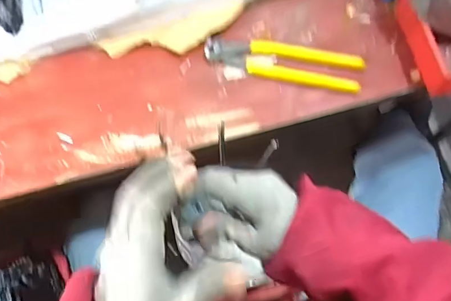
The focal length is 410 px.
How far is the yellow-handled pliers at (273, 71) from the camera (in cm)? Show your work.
Opposite edges: (205, 42), (361, 69)
Real size across the line of sight ~ 20.1 cm
Size in the image = sqrt((361 - 205)**2 + (69 - 42)**2) = 158 px
Distance from the camera = focal length * real size / size in the image = 410 * 20.1 / 158 = 52.2 cm
